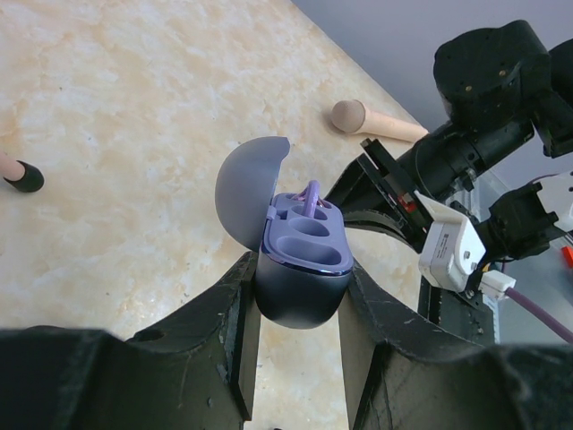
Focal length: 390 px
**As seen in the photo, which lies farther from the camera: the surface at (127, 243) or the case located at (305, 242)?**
The surface at (127, 243)

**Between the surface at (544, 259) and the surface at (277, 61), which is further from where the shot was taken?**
The surface at (544, 259)

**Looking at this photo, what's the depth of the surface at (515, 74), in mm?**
254 mm

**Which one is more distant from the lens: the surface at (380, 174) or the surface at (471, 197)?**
The surface at (471, 197)

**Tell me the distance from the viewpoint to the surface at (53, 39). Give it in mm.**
368 mm

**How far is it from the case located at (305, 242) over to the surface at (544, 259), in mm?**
870 mm

